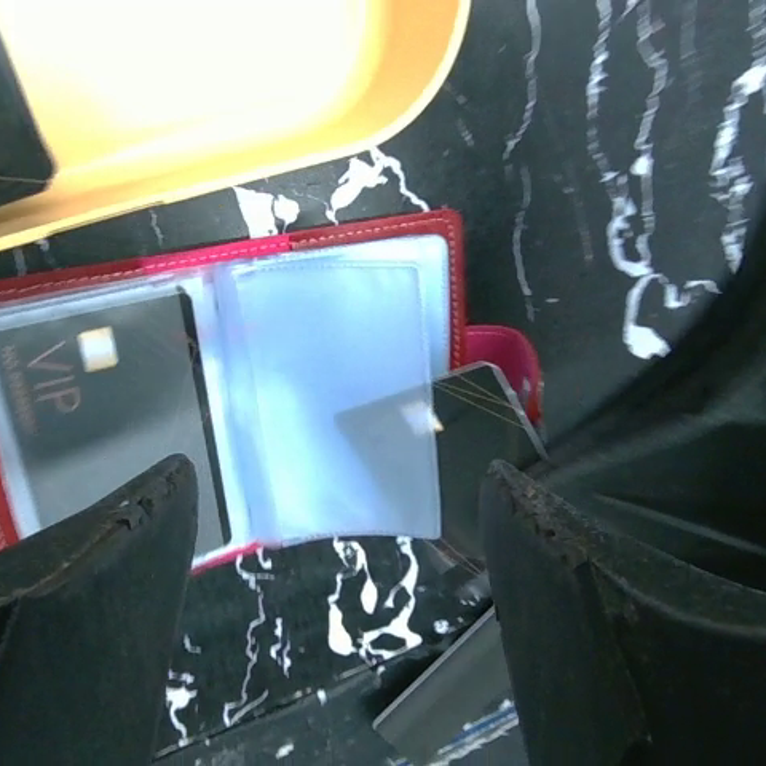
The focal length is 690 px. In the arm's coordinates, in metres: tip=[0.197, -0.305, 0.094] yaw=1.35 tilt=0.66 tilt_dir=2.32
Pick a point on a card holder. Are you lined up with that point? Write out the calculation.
Card holder: pixel (313, 375)
Going straight down, the gripper lands at: (248, 378)
Offset right in the image: about 0.020 m
Offset up in the image: about -0.001 m
Image right, in the arm's axes = (cos(yaw), sin(yaw)) = (cos(1.35), sin(1.35)) = (0.219, 0.976)
Image up, in the arm's axes = (-sin(yaw), cos(yaw)) = (-0.976, 0.219)
Move = offset right * image right + offset up * image up = 0.020 * (0.219, 0.976) + (-0.001) * (-0.976, 0.219) = (0.005, 0.019) m
Goal = tip + move = (0.197, -0.305) + (0.005, 0.019) = (0.202, -0.286) m
Distance to move = sqrt(0.005^2 + 0.019^2) = 0.01965 m
Lined up (within 0.02 m)? 0.01965 < 0.02, so yes
